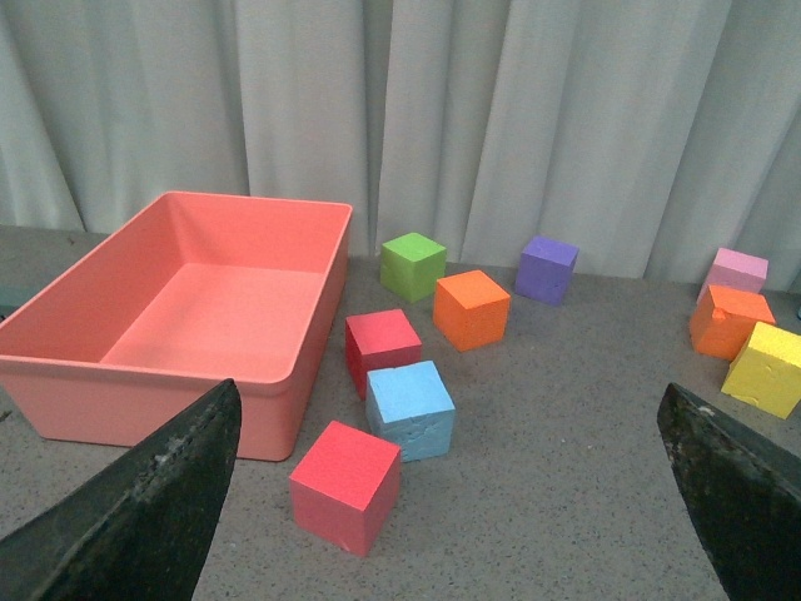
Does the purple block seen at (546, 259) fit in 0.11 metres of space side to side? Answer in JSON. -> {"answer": true}
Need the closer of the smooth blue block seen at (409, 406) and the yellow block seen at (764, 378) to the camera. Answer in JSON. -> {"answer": "smooth blue block"}
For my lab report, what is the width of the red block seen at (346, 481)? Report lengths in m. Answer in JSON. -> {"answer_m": 0.076}
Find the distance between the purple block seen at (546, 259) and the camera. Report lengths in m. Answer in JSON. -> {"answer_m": 0.621}
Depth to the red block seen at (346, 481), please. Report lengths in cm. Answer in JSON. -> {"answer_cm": 33.9}
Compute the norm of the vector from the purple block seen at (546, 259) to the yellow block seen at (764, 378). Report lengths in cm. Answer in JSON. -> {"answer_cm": 25.7}
